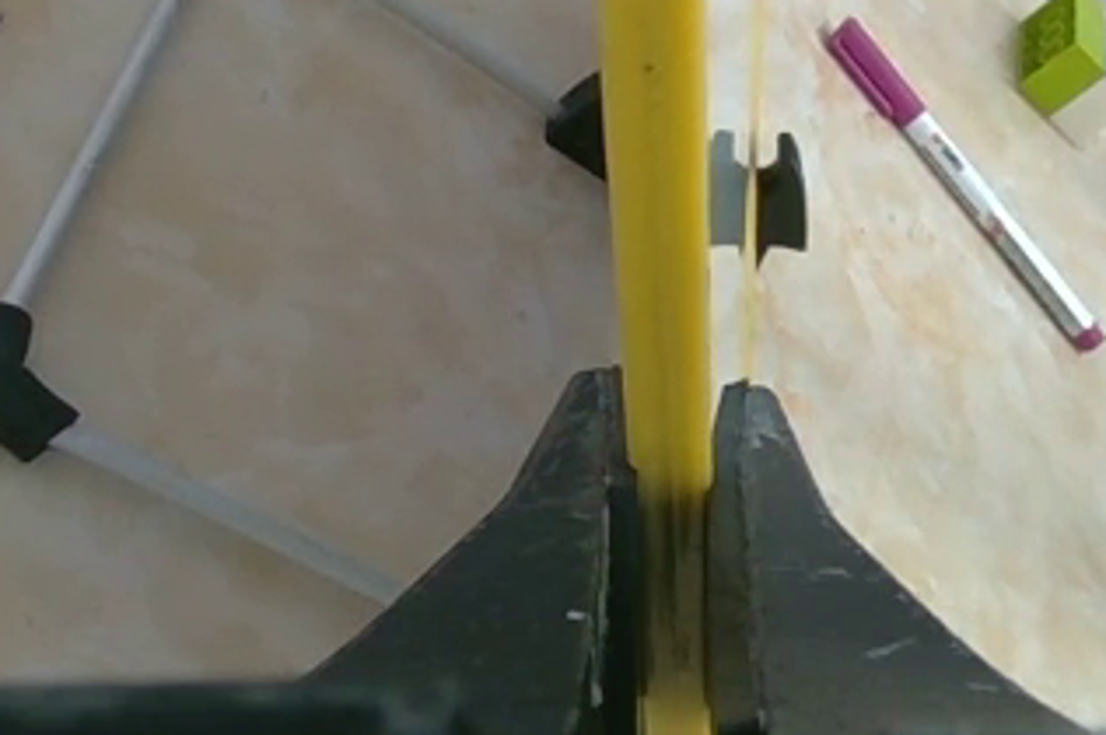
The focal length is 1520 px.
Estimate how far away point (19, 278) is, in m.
0.25
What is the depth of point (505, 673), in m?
0.07
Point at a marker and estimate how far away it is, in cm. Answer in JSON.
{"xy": [848, 43], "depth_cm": 52.8}
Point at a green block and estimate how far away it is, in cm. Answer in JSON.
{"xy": [1065, 36], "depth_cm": 64.3}
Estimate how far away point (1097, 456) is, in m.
0.49
